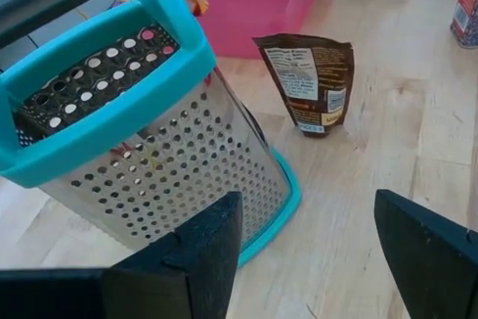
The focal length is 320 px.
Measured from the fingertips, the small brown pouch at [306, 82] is 7.9 inches away.
